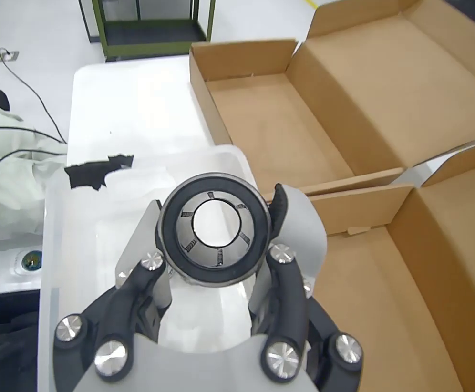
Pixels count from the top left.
<question>Checking: how far is the round metal bearing seen at (188, 220) from my camera right now?
a) 6.9 centimetres b) 4.5 centimetres c) 15.9 centimetres d) 10.5 centimetres</question>
<answer>d) 10.5 centimetres</answer>
<question>I need to know: is the point at (146, 10) over 300 centimetres from the camera?
a) Yes b) No</question>
<answer>b) No</answer>
<question>Depth reading at the point at (421, 102)?
a) 35.4 centimetres b) 23.7 centimetres</question>
<answer>a) 35.4 centimetres</answer>
